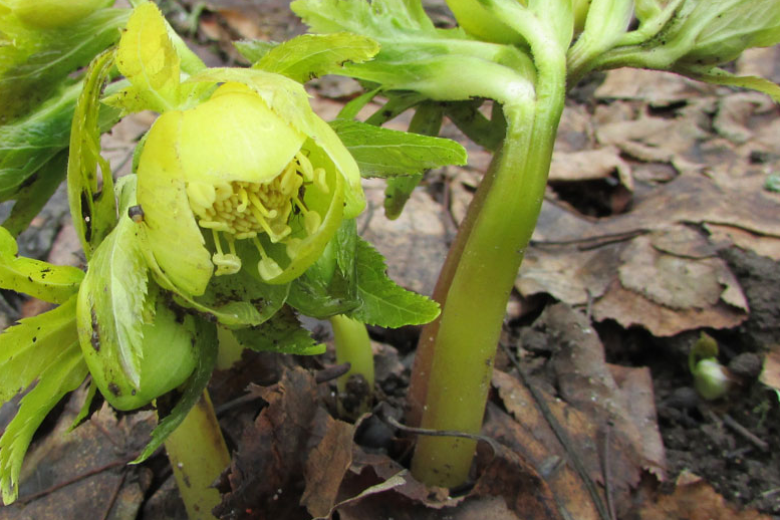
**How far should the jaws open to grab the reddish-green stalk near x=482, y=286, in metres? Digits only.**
0.011

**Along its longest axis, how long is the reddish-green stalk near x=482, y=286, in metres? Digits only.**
0.073

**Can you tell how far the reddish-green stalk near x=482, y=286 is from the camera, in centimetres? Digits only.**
16.1

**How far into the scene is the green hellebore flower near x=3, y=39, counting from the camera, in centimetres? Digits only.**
15.1

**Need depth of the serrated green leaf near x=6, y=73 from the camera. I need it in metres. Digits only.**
0.153

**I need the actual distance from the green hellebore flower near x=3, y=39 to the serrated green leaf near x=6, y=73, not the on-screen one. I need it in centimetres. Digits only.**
0.5

